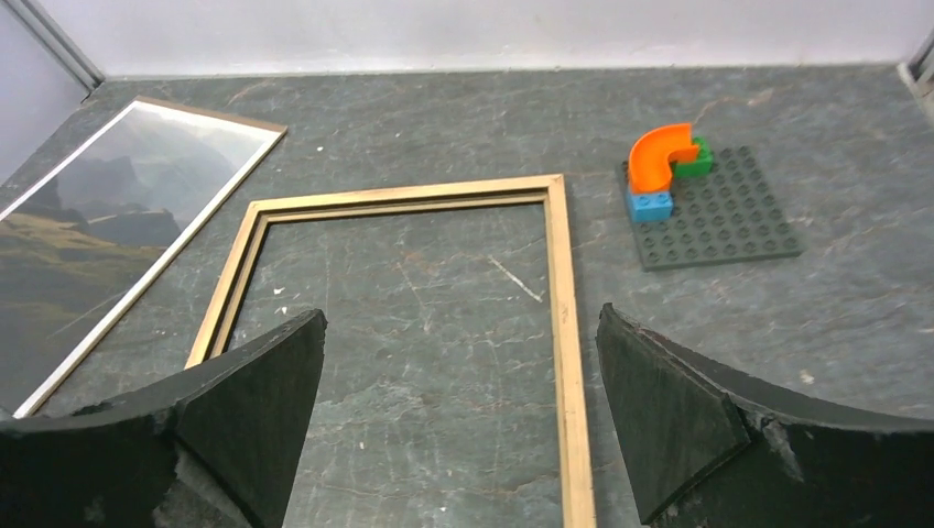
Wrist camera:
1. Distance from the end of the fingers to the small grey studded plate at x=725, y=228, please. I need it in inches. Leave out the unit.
14.0
